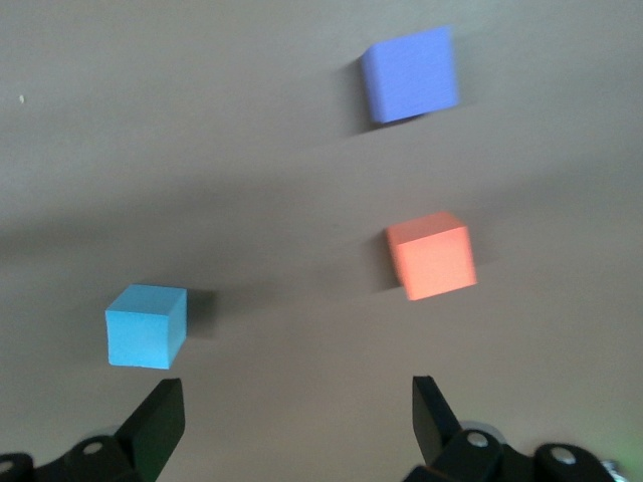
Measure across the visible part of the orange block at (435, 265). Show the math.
Real span ≈ 7.8 cm
Endpoints: (422, 217), (443, 293)
Span in the image = √((443 − 422)² + (293 − 217)²) = 79 px
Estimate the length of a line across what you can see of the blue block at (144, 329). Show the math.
Real span ≈ 8.3 cm
Endpoints: (142, 367), (148, 285)
Span in the image = √((148 − 142)² + (367 − 285)²) = 82 px
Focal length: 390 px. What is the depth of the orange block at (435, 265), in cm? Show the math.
Depth = focal length × real span / span in the image = 390 × 7.8 / 79 = 38.5 cm
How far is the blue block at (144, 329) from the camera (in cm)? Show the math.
Depth = focal length × real span / span in the image = 390 × 8.3 / 82 = 39.5 cm
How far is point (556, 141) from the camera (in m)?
0.384
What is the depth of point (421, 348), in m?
0.457
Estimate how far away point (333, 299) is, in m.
0.431
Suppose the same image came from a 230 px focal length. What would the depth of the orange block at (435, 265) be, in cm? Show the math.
Depth = focal length × real span / span in the image = 230 × 7.8 / 79 = 22.7 cm
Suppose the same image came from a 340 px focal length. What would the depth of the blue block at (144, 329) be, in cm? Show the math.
Depth = focal length × real span / span in the image = 340 × 8.3 / 82 = 34.4 cm
